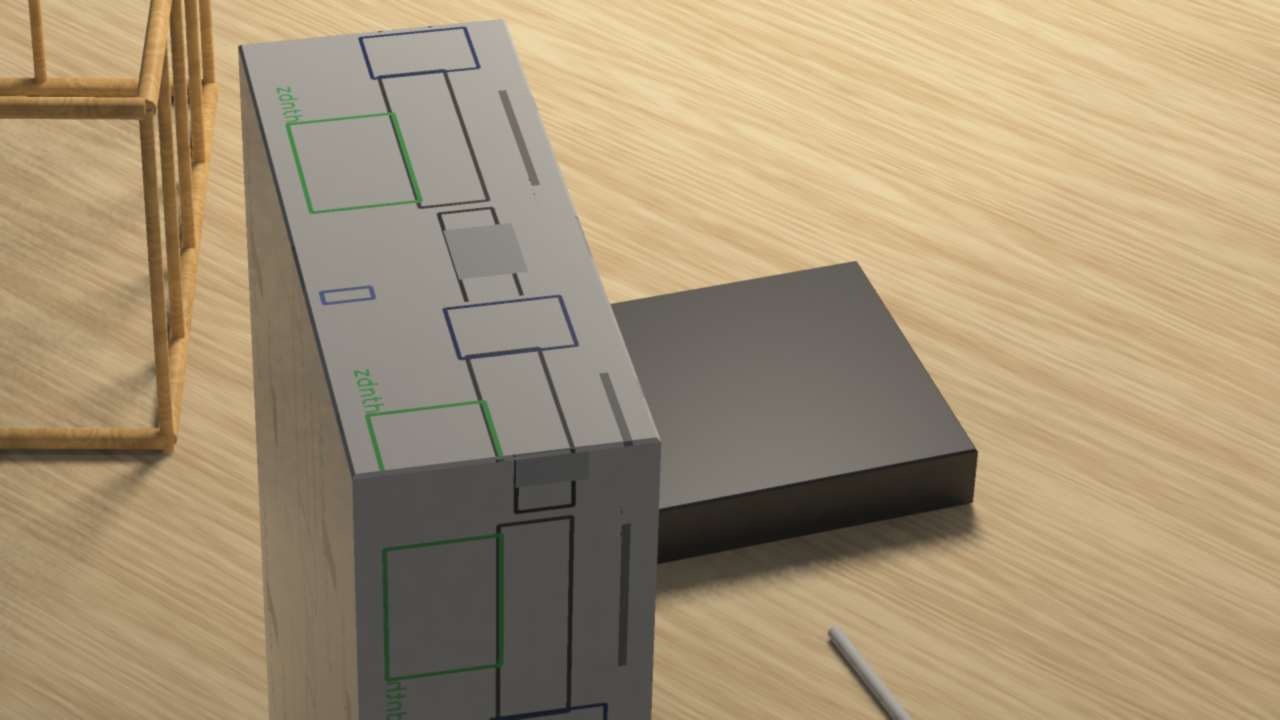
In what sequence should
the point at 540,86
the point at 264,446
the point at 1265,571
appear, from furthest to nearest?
1. the point at 540,86
2. the point at 1265,571
3. the point at 264,446

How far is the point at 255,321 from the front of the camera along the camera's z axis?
0.906m

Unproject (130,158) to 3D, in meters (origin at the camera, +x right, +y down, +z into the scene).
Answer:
(-0.165, -0.065, 1.228)

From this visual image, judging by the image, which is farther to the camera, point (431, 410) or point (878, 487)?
point (878, 487)

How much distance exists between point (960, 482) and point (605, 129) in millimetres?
219

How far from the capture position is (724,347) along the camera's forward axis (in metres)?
1.120

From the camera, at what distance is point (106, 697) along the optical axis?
1022 mm

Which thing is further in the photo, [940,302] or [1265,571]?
[940,302]

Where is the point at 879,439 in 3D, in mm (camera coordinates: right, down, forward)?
(69, 23, 1087)

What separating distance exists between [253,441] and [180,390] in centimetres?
2.9

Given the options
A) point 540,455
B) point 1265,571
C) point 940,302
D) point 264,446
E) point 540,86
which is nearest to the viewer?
point 540,455

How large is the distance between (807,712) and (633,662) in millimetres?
240

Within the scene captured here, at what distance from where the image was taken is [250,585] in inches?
41.76

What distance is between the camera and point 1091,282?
118.6cm

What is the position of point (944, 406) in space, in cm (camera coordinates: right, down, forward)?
(8.9, 1.4, 110.0)

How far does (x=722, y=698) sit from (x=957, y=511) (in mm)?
107

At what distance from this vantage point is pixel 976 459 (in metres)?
1.087

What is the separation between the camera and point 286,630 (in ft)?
3.016

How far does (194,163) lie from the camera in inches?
47.83

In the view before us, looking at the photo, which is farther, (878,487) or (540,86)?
(540,86)

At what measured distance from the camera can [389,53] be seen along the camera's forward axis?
86.8 cm

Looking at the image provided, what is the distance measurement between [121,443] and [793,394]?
7.73 inches

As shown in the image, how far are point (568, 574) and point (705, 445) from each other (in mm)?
312
